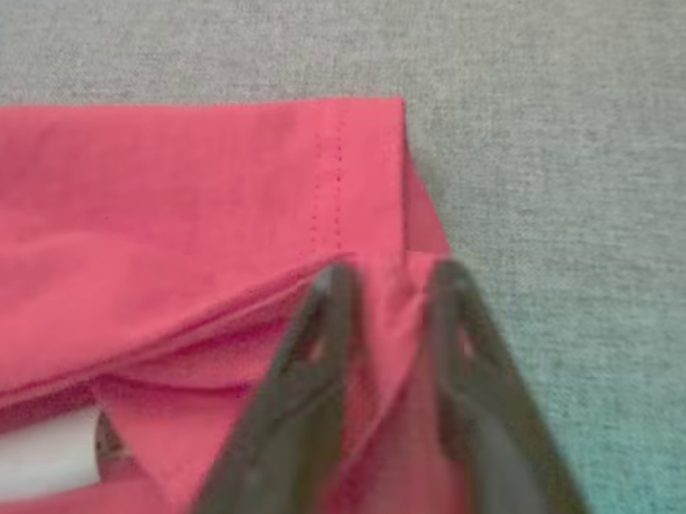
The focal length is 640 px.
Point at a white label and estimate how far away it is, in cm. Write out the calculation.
Pixel: (16, 472)
Edges: (15, 429), (37, 498)
Size in pixels = √((37 − 15)² + (498 − 429)²) = 72 px
True size ≈ 1.2 cm
Distance = focal length × true size ÷ size in pixels = 640 × 1.2 ÷ 72 = 10.7 cm
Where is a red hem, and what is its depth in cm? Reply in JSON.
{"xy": [381, 231], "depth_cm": 11.6}
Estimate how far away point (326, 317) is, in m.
0.092
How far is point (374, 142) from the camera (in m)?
0.127
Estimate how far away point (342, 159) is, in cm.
12.5
